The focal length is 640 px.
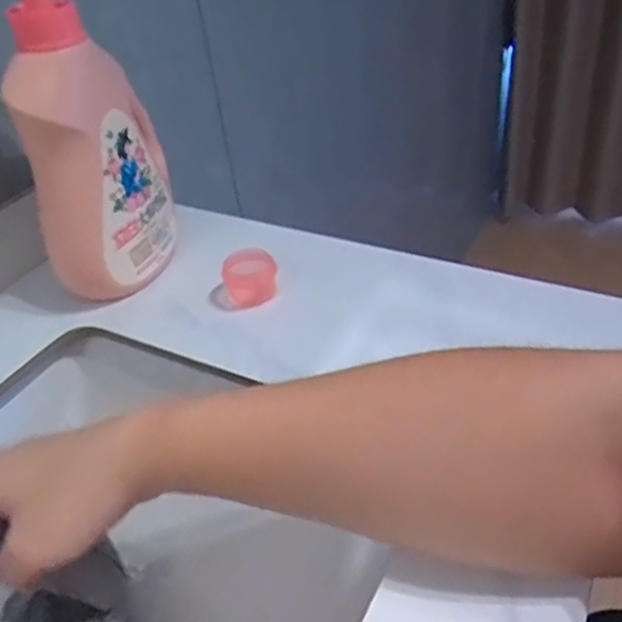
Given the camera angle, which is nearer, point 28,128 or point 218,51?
point 28,128

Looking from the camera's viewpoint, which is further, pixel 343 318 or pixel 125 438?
pixel 343 318

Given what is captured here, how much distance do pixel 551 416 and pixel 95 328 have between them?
0.35 m

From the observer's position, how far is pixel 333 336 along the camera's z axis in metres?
0.46

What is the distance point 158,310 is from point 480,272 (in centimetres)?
25.4

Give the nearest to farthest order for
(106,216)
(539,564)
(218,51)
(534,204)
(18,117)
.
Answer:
(539,564), (18,117), (106,216), (218,51), (534,204)

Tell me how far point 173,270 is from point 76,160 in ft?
0.42

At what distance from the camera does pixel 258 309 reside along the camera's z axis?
19.44 inches

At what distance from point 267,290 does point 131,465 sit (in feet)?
0.64

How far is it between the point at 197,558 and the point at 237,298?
187 mm

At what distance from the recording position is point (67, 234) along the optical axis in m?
0.48

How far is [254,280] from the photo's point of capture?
0.49 meters

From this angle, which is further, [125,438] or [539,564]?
[125,438]

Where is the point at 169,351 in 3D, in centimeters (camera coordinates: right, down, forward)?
(-10.2, 2.9, 47.1)

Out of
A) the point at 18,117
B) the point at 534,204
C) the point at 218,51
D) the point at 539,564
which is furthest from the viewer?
the point at 534,204

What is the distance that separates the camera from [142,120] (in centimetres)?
52.4

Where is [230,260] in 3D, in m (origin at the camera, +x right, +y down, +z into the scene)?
(-0.061, -0.039, 0.495)

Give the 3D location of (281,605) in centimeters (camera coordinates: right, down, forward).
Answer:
(-1.8, 18.2, 40.7)

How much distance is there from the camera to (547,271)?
2.29 meters

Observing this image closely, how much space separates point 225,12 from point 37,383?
0.44 m

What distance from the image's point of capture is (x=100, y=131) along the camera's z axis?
0.46 m

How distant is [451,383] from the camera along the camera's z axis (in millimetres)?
315

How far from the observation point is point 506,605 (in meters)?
0.30
